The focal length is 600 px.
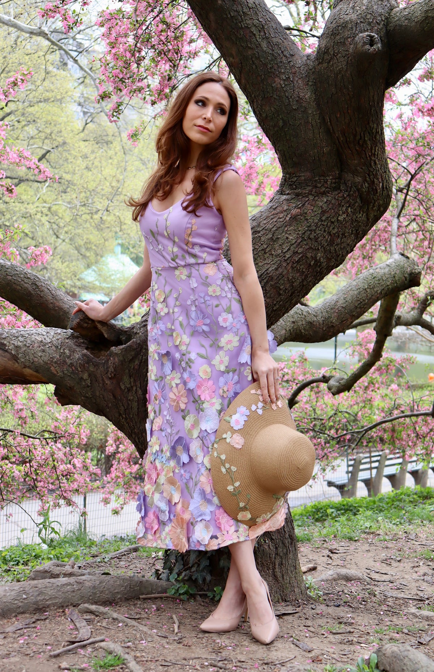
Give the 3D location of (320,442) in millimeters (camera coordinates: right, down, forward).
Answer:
(1193, 1218, 6836)

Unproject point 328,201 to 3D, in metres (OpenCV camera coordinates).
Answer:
(0.42, -0.51, 2.26)

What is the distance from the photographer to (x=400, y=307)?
26.9 feet

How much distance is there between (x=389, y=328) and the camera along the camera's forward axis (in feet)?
14.0

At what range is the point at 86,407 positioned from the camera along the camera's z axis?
2385 millimetres

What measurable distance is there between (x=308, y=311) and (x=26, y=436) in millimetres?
2401

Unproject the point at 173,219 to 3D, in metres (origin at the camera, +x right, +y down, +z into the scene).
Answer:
(-0.14, -0.38, 1.94)

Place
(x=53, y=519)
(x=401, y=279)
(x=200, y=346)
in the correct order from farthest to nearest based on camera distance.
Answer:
(x=53, y=519)
(x=401, y=279)
(x=200, y=346)

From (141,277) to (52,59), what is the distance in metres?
14.5

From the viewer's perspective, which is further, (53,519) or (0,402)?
(53,519)

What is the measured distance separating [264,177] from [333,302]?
4858mm

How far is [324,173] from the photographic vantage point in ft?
7.36

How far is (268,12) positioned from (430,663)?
211 centimetres

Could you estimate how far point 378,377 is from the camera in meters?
7.05

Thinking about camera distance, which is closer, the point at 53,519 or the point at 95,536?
the point at 95,536

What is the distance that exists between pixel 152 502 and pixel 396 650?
0.87 m

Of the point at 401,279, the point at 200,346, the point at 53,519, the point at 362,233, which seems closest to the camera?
the point at 200,346

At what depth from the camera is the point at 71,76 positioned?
49.8 feet

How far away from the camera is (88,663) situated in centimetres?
158

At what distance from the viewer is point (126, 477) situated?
257 inches

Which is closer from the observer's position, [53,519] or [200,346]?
[200,346]

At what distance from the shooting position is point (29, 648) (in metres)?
1.67

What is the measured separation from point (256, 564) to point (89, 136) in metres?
16.4
